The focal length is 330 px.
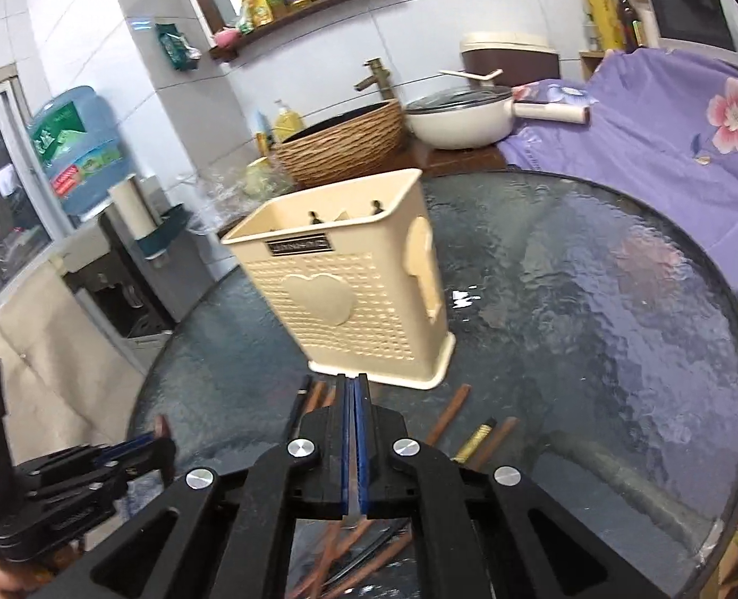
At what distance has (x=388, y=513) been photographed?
6.9 centimetres

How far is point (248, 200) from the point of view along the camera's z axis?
0.871 metres

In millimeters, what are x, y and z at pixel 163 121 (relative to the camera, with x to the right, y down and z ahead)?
(-582, -515, 699)

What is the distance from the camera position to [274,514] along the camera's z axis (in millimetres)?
57

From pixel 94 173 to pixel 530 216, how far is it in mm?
1042

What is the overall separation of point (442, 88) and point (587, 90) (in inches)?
20.49

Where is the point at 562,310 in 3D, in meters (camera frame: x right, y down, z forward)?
(0.181, 0.010, 0.267)

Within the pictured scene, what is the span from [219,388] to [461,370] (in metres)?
0.265

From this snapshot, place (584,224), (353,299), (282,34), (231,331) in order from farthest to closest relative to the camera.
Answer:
(282,34)
(231,331)
(584,224)
(353,299)

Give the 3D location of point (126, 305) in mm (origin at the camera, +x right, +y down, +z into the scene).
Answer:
(-799, 20, 867)

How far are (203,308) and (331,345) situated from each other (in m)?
0.348

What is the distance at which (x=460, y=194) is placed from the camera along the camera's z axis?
0.525 meters

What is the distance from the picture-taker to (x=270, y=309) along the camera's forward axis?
0.438 m

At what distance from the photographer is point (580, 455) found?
16.8 cm

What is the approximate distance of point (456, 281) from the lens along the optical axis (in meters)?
0.353

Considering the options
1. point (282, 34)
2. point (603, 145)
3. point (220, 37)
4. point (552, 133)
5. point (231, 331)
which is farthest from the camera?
point (282, 34)

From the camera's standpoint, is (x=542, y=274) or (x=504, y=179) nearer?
(x=542, y=274)

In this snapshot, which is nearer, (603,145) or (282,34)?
(603,145)

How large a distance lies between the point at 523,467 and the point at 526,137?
27.31 inches

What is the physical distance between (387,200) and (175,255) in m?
0.897

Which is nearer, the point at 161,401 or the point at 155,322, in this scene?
the point at 161,401

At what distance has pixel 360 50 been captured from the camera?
86.9 centimetres

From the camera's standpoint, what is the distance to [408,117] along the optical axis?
701mm
